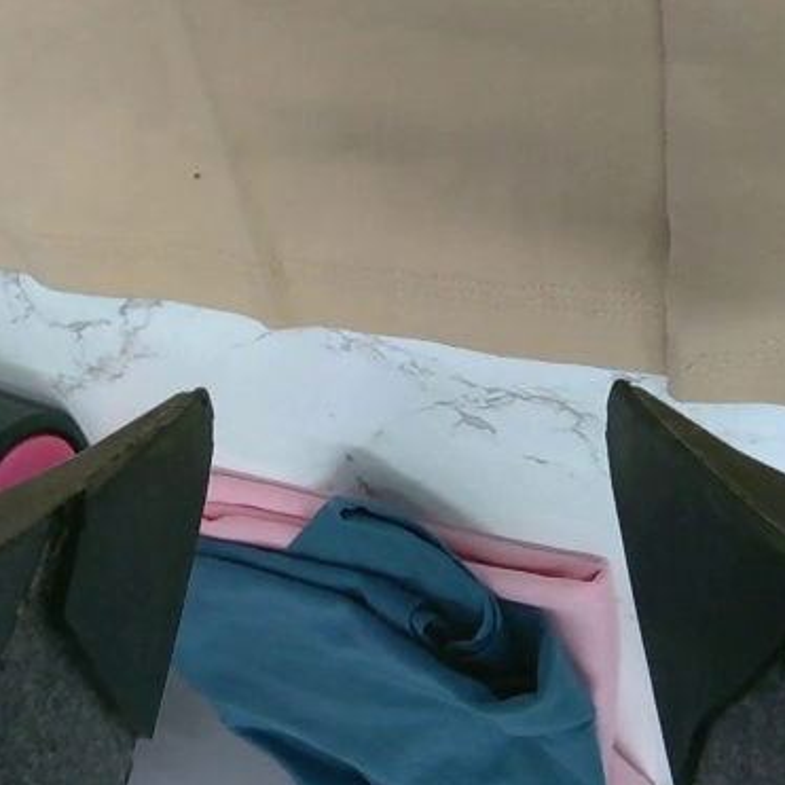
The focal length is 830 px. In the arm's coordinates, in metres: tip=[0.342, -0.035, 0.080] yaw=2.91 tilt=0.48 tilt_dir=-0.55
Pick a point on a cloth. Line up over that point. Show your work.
Cloth: pixel (354, 652)
Where the gripper would land: (536, 208)
Gap right in the image ≈ -0.038 m
Gap up in the image ≈ -0.188 m
Image right, in the arm's axes = (cos(yaw), sin(yaw)) = (cos(2.91), sin(2.91)) = (-0.973, 0.230)
Image up, in the arm's axes = (-sin(yaw), cos(yaw)) = (-0.230, -0.973)
Move = gap right * image right + gap up * image up = -0.038 * (-0.973, 0.230) + (-0.188) * (-0.230, -0.973) = (0.080, 0.174) m
Target = tip + move = (0.342, -0.035) + (0.080, 0.174) = (0.422, 0.139) m
Length of the move = sqrt(0.080^2 + 0.174^2) = 0.192 m
Lined up before moving (within 0.02 m)? 0.192 >= 0.02, so no
